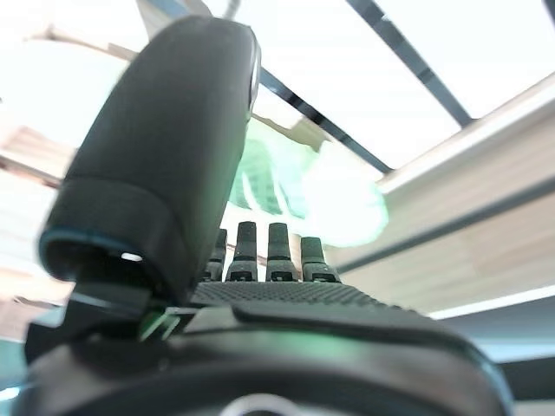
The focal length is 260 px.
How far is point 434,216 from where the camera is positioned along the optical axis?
229mm

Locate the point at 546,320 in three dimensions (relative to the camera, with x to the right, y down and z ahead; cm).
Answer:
(20.4, 7.8, 17.7)

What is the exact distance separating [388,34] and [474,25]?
51 mm

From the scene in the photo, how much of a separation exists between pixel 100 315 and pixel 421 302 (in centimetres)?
24.5

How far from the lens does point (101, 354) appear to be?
46 millimetres

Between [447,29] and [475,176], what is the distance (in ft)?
0.382

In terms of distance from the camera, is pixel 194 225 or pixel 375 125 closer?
pixel 194 225

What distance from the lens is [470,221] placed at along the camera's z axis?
208mm

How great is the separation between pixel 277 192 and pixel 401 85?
12.1cm

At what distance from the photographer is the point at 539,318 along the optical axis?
0.589ft

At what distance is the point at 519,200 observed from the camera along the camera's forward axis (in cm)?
18.7

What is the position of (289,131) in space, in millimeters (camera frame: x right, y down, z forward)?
(30, -69, 233)

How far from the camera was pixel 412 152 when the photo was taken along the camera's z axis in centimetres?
23.7

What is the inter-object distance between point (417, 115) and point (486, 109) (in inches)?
1.94

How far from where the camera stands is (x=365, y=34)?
0.558ft

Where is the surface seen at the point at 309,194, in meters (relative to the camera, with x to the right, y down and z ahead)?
(0.042, -0.011, 0.204)

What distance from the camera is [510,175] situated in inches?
7.69

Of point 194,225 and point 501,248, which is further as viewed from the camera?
point 501,248

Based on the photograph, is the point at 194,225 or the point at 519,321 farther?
the point at 519,321

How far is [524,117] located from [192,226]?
0.268 meters

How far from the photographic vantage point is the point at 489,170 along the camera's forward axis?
20.7cm
